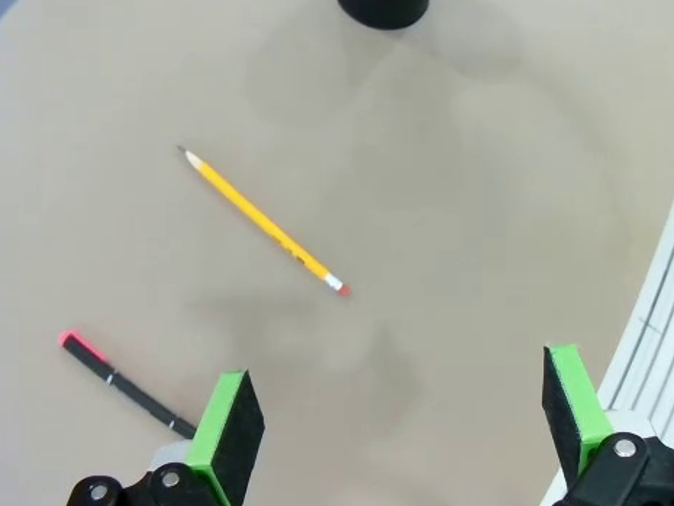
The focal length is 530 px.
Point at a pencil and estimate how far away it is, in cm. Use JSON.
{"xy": [205, 170], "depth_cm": 35.8}
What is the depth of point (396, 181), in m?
0.390
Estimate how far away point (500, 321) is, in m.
0.384
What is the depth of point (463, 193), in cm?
39.9
